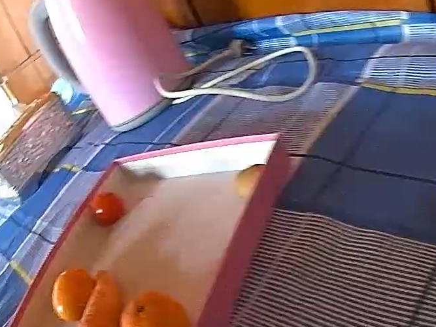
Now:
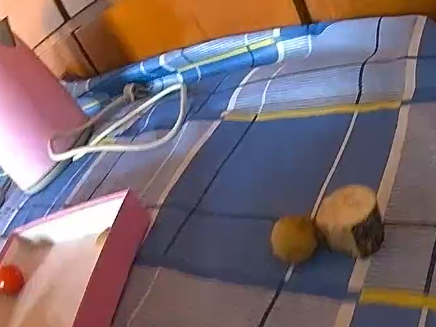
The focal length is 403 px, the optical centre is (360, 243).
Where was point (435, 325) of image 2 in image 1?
out of view
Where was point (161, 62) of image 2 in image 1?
[277, 23]
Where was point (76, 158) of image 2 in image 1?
[182, 100]
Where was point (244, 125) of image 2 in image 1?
[384, 95]
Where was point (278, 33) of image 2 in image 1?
[405, 16]
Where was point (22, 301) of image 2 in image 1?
[120, 233]
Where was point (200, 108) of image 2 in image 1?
[330, 72]
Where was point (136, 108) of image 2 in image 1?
[250, 63]
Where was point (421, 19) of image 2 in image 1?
out of view
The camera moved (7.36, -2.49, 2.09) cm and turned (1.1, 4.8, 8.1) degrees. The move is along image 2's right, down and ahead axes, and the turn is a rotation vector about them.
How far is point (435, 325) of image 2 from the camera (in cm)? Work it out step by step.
In image 1: out of view, so can't triangulate
Depth ≈ 17.5 cm
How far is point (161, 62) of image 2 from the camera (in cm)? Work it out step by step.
In image 1: (277, 23)
Lens distortion: too large to triangulate
Depth ≈ 45.4 cm
